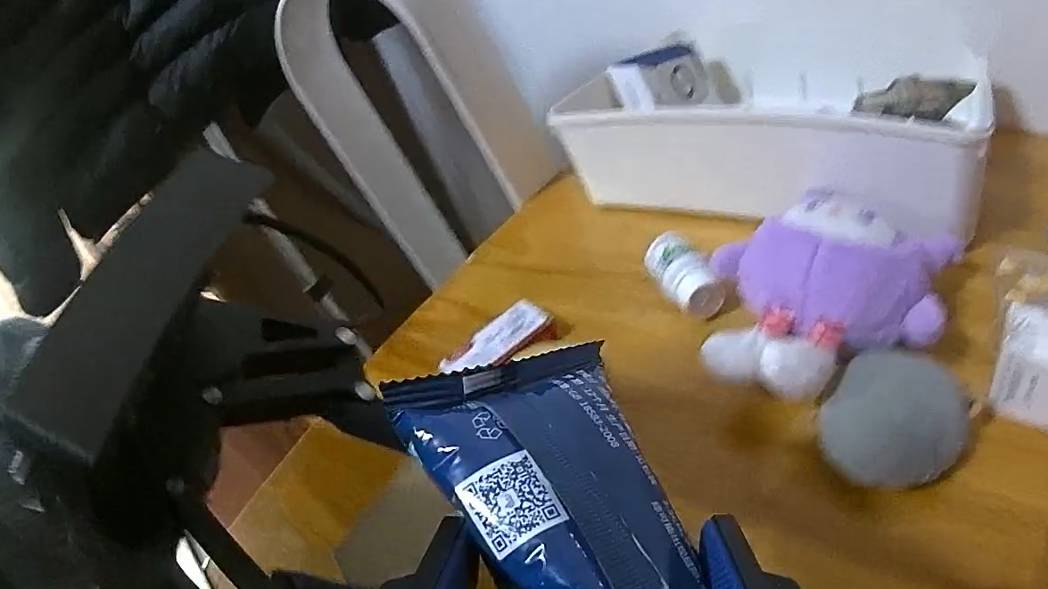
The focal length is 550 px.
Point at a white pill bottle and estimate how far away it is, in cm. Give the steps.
Pixel: (684, 273)
Edge pixels: (665, 296), (705, 256)
Size in the image = √((705 - 665)² + (296 - 256)²) = 57 px
True size ≈ 3.3 cm
Depth = focal length · true size / size in the image = 550 · 3.3 / 57 = 31.8 cm
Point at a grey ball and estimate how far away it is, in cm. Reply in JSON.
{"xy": [895, 422], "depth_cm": 19.7}
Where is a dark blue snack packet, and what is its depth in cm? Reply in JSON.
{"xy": [574, 560], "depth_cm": 10.0}
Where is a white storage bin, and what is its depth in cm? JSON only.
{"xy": [771, 159], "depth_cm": 32.0}
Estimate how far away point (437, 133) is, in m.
0.900
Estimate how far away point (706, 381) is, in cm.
27.6
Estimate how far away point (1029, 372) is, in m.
0.183
